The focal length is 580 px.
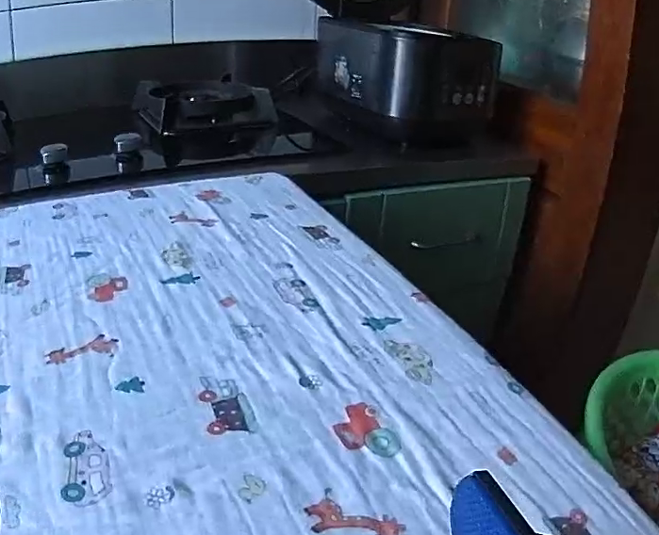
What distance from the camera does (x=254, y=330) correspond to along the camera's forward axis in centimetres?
41.3

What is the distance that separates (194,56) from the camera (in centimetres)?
113.6

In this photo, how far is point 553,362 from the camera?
1.092m

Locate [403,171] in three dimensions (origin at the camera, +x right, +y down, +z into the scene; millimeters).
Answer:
(114, -143, 862)

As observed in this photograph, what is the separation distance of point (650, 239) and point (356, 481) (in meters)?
1.045

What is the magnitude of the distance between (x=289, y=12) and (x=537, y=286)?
776 mm

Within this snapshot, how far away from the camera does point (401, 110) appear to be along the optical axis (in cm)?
89.8

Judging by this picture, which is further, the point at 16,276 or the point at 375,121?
the point at 375,121

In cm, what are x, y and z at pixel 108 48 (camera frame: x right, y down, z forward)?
(-42.6, -45.2, 105.4)

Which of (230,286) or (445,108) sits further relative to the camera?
(445,108)

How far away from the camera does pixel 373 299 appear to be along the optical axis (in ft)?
1.526

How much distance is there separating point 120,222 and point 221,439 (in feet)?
1.061

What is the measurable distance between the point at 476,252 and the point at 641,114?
15.74 inches

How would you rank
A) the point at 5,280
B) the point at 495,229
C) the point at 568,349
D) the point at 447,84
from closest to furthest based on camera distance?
the point at 5,280
the point at 447,84
the point at 495,229
the point at 568,349

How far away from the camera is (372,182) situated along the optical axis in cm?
84.4

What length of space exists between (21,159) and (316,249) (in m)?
0.528

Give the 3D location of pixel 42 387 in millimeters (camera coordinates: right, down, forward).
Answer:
(-180, 75, 330)

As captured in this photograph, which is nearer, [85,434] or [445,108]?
[85,434]

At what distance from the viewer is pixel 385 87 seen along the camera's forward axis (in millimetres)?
895

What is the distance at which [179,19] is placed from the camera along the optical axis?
1100 mm

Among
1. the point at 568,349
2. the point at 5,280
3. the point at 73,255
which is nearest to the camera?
the point at 5,280

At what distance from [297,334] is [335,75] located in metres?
0.665

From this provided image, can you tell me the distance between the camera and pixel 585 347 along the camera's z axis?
3.701ft
